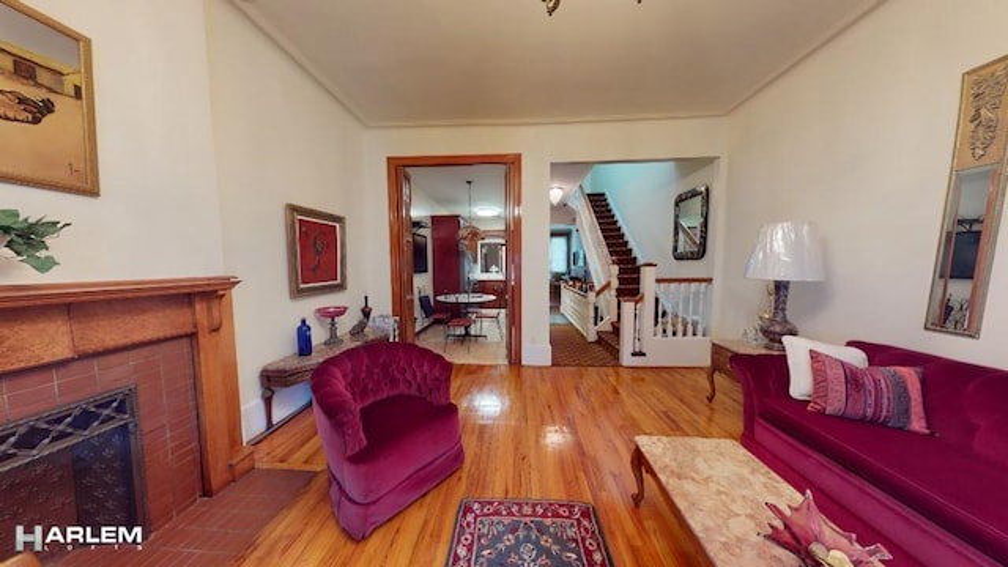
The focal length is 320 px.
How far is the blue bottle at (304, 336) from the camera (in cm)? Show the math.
Endpoints: (303, 317), (305, 356)
Physical span ≈ 31.5 cm
Span in the image = √((305 − 303)² + (356 − 317)²) = 39 px
Depth = focal length × physical span ÷ span in the image = 320 × 31.5 ÷ 39 = 258.5 cm
